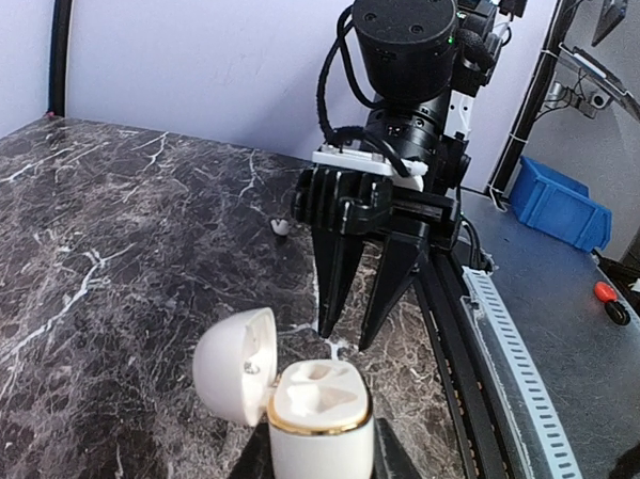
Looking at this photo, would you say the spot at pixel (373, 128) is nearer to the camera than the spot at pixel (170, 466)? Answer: Nope.
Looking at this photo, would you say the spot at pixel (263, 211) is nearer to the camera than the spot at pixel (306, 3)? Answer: Yep.
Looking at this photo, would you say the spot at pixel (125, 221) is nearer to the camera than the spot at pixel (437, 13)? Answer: Nope.
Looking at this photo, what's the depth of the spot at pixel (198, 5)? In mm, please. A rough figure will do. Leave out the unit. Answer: 576
